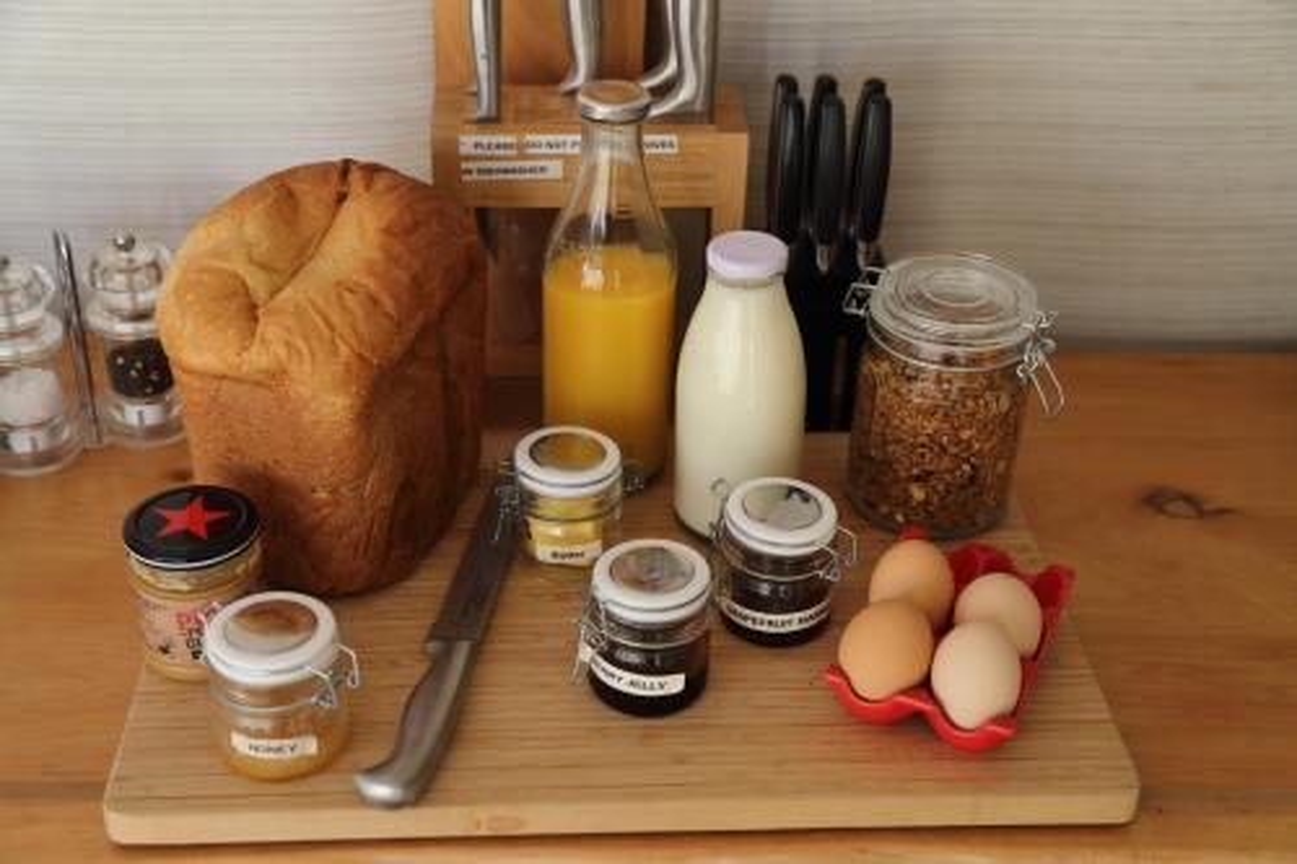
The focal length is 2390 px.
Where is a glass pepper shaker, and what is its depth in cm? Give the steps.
Position in the image: (130, 343)
Opposite edges: (120, 234), (141, 444)
Apparent span = √((141 - 120)² + (444 - 234)²) = 211 px
True span ≈ 12.6 cm
Depth = focal length · true span / apparent span = 2390 · 12.6 / 211 = 142.7 cm
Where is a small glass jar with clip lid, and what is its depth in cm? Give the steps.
Position in the image: (945, 390)
Opposite edges: (922, 525), (968, 255)
Apparent span = √((968 - 922)² + (525 - 255)²) = 274 px
True span ≈ 15.1 cm
Depth = focal length · true span / apparent span = 2390 · 15.1 / 274 = 131.7 cm
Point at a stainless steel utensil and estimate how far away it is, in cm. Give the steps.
Position in the image: (447, 657)
Opposite edges: (390, 805), (504, 476)
Apparent span = √((504 - 390)² + (805 - 476)²) = 348 px
True span ≈ 18.1 cm
Depth = focal length · true span / apparent span = 2390 · 18.1 / 348 = 124.3 cm
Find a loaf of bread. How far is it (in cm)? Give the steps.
Position in the image: (335, 364)
Opposite edges: (315, 167), (356, 587)
Apparent span = √((356 - 315)² + (587 - 167)²) = 422 px
True span ≈ 22.3 cm
Depth = focal length · true span / apparent span = 2390 · 22.3 / 422 = 126.3 cm
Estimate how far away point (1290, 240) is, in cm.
156.1
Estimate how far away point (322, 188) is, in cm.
130.7
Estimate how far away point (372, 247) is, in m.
1.267
